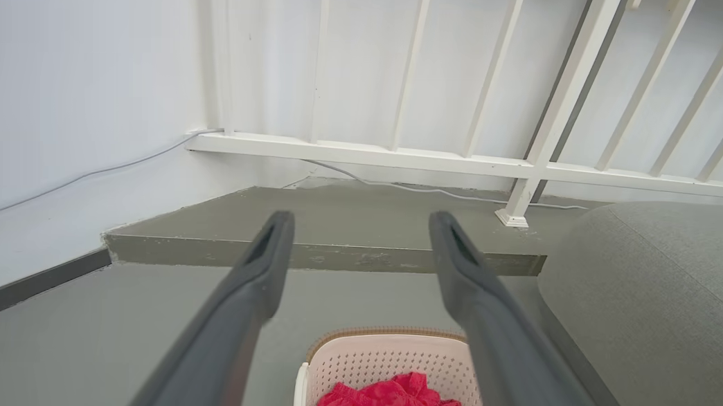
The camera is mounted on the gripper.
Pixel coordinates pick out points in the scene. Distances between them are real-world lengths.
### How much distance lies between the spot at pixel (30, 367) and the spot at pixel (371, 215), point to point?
71.3 cm.

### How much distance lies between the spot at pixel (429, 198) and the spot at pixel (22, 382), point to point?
94.0 cm.

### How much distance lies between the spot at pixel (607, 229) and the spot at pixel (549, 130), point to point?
34.6 cm.

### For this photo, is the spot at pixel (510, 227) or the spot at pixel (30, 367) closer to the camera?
The spot at pixel (30, 367).

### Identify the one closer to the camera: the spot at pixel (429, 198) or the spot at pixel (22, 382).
The spot at pixel (22, 382).

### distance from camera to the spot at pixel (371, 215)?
88.5 cm.

